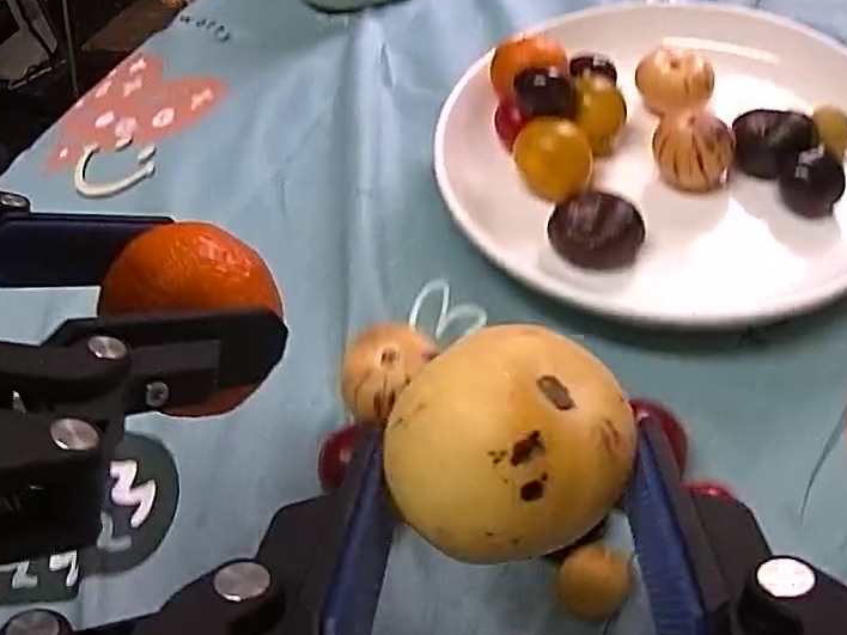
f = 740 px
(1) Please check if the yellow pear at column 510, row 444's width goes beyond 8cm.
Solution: No.
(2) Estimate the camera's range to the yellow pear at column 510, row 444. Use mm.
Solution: About 94mm.
